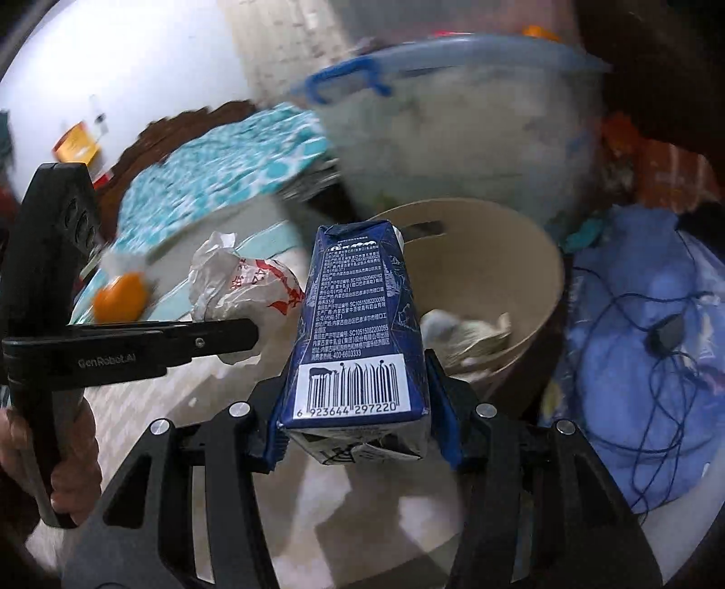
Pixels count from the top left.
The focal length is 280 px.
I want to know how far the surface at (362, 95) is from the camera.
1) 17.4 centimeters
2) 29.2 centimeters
2
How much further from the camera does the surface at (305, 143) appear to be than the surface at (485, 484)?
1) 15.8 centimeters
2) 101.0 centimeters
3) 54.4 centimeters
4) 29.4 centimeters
3
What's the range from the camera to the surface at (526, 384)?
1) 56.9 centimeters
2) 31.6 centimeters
2
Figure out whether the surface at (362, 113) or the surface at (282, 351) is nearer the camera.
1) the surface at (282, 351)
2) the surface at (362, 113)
1
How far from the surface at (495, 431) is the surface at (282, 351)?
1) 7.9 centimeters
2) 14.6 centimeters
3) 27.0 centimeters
2
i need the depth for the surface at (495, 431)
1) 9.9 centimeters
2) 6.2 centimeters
2
